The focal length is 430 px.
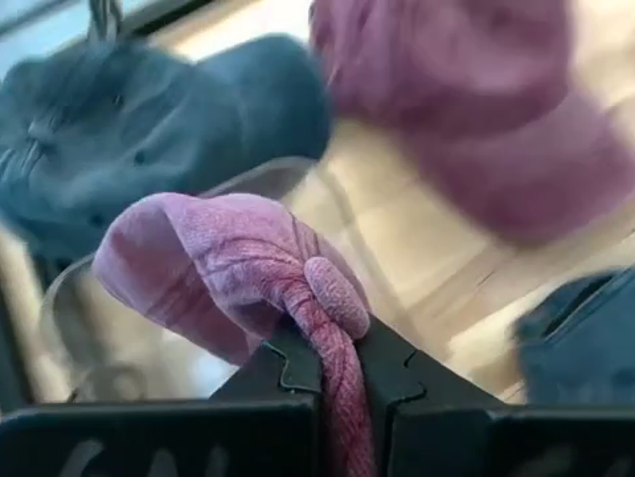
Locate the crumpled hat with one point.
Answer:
(214,259)

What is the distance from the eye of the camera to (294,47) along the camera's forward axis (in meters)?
0.342

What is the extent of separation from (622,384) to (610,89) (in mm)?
246

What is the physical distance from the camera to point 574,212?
0.285 m

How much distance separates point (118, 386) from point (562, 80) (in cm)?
36.8

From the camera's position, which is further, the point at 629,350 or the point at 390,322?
the point at 390,322

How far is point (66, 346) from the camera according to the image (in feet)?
0.990

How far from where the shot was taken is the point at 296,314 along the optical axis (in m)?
0.084

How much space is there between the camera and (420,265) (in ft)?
1.034

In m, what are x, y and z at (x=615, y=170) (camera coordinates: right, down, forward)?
(0.194, -0.044, 0.288)

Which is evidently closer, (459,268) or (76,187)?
(76,187)

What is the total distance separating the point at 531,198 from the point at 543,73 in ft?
0.264

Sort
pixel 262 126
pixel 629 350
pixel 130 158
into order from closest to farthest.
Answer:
pixel 629 350, pixel 130 158, pixel 262 126

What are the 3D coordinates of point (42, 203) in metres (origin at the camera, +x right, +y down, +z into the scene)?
(-0.165, -0.021, 0.248)

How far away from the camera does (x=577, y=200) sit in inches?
11.18

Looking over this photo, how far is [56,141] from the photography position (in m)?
0.279

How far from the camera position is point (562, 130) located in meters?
0.289

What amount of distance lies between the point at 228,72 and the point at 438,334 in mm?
247
